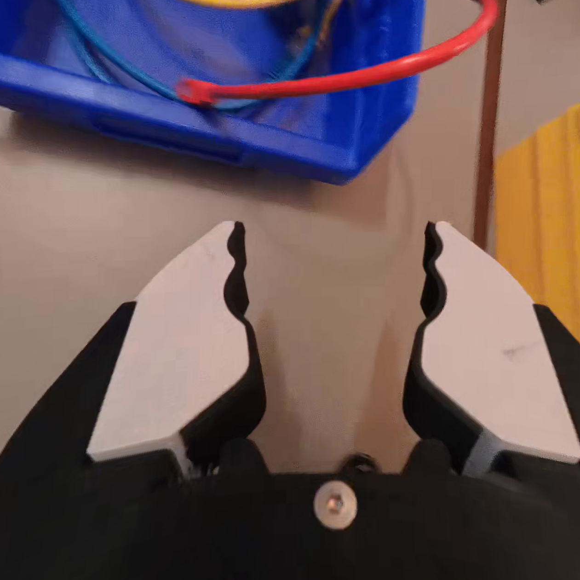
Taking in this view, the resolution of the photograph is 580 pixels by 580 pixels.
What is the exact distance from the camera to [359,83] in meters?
0.116

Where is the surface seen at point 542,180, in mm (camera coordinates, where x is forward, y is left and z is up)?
(243, -187, 82)

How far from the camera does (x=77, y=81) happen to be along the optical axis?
17.4 centimetres

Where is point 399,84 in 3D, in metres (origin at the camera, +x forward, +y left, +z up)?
(0.167, -0.055, 0.103)

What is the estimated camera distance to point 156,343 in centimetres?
8.5

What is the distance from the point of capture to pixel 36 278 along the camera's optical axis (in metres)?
0.217

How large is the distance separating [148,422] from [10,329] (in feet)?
0.609

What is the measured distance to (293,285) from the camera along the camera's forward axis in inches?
9.80

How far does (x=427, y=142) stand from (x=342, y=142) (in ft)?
0.334

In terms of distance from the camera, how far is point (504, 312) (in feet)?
0.270

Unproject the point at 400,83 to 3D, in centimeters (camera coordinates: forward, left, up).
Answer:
(16.5, -5.5, 10.2)

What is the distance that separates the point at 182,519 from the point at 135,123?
0.183m

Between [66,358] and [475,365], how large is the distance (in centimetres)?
21.4

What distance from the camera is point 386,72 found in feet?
0.362

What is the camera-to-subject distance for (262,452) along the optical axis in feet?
0.793

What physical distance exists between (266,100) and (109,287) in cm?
15.4

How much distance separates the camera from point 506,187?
282 millimetres
